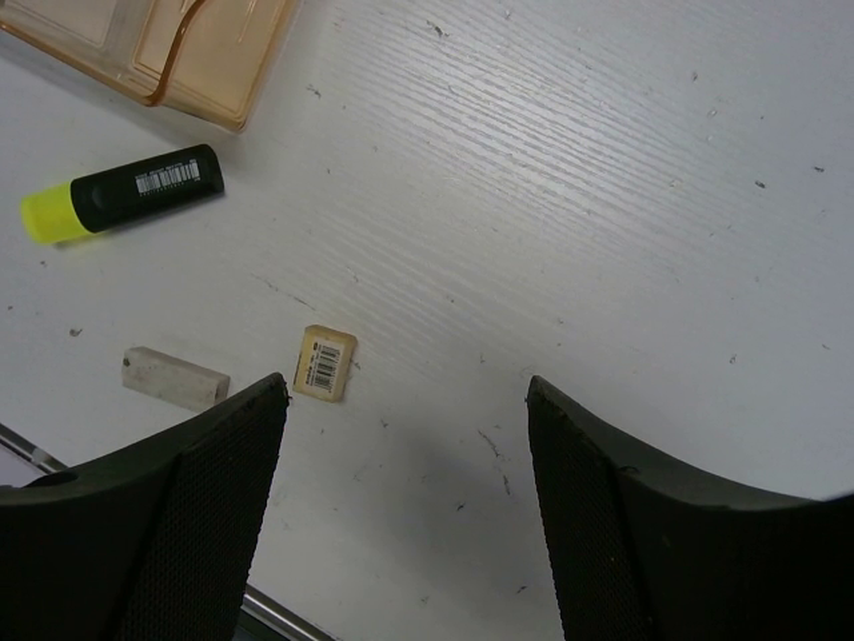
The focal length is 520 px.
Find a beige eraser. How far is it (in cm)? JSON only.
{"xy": [327, 350], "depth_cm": 24.5}
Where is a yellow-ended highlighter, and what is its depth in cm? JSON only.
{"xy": [102, 200], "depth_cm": 25.2}
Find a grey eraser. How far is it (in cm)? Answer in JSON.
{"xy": [158, 374], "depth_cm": 26.5}
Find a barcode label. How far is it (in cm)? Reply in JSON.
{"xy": [176, 174], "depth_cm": 24.6}
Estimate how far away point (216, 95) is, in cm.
25.0
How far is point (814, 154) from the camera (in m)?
0.208
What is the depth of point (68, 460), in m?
0.297
